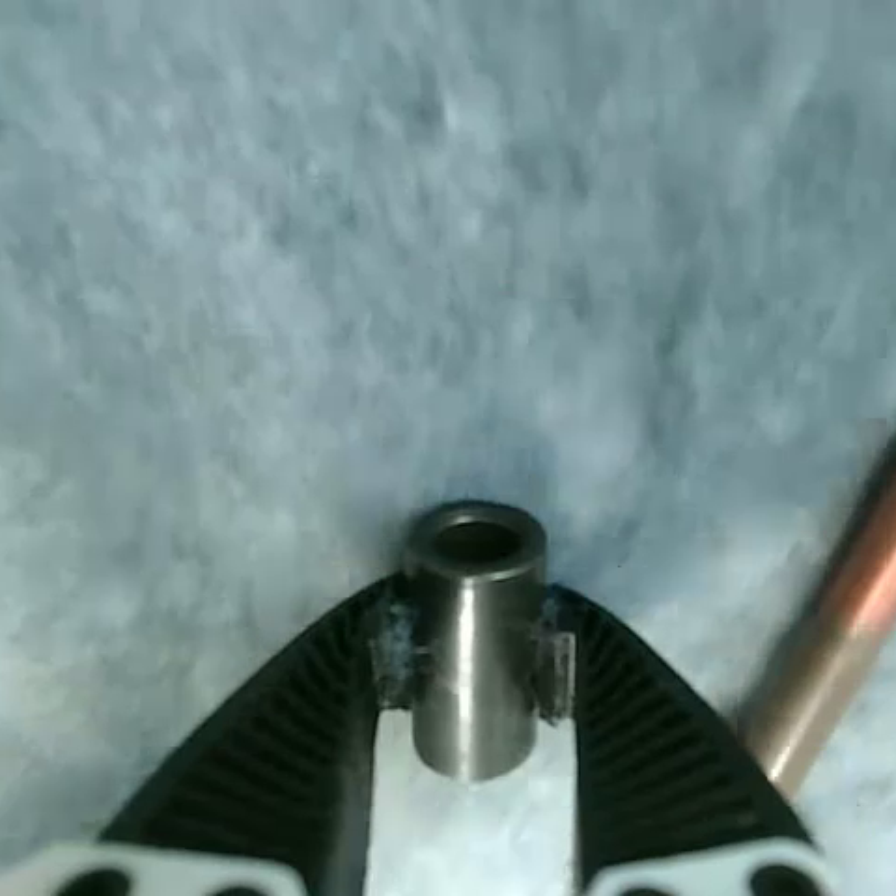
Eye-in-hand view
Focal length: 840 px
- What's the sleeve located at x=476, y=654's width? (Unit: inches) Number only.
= 0.7
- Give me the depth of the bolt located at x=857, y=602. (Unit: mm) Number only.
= 128
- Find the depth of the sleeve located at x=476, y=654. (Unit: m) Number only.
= 0.112
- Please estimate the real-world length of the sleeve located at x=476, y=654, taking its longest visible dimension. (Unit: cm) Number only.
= 4.1
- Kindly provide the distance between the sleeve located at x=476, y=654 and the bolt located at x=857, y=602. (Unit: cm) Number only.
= 5.9
